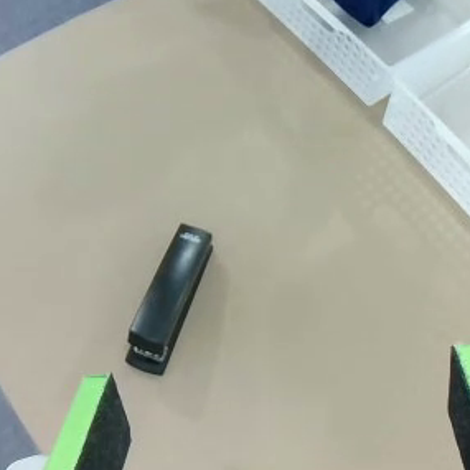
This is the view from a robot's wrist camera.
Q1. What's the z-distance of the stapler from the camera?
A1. 44.5 centimetres

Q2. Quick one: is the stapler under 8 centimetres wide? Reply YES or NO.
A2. YES

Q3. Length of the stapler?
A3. 11.9 centimetres

